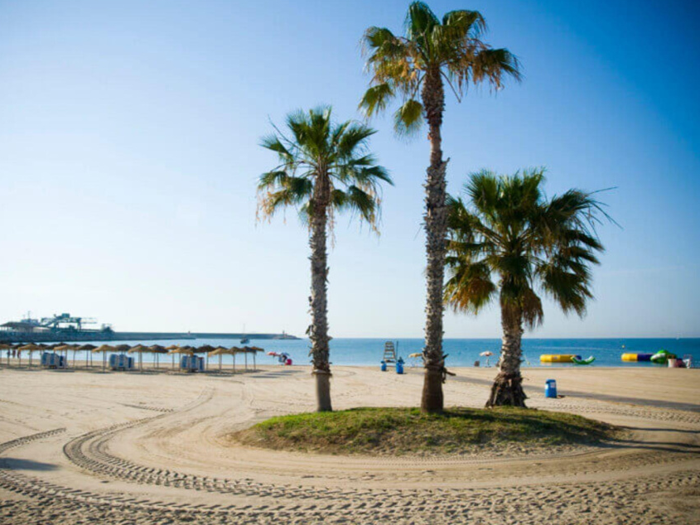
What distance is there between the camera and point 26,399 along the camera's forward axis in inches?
662

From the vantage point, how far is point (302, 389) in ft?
72.7

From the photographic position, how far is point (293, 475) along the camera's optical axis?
25.1ft

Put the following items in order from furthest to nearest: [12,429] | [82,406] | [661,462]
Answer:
1. [82,406]
2. [12,429]
3. [661,462]

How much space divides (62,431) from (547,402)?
50.5ft

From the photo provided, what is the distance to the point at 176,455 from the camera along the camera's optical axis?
9.06 meters

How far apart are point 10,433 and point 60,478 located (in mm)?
5098

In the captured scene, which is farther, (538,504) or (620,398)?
(620,398)

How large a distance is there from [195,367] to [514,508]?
3049cm

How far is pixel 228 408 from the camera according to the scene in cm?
1605

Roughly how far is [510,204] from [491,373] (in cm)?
2321

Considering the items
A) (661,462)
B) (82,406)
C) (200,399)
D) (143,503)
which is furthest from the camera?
(200,399)

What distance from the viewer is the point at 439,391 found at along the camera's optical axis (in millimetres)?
10970

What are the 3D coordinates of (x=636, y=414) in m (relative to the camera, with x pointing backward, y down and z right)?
(-14.84, 4.49, 8.42)

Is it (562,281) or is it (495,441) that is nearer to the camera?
(495,441)

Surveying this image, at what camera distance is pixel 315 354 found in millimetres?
12092

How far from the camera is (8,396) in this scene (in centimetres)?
1751

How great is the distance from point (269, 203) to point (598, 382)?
22135mm

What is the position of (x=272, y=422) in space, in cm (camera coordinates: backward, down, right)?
(-1090, 367, -178)

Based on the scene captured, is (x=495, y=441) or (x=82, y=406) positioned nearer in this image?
(x=495, y=441)

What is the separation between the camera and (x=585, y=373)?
33.4m

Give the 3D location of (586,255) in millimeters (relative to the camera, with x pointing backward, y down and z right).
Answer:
(-13033, -187, 6146)

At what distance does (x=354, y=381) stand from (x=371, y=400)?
29.5ft
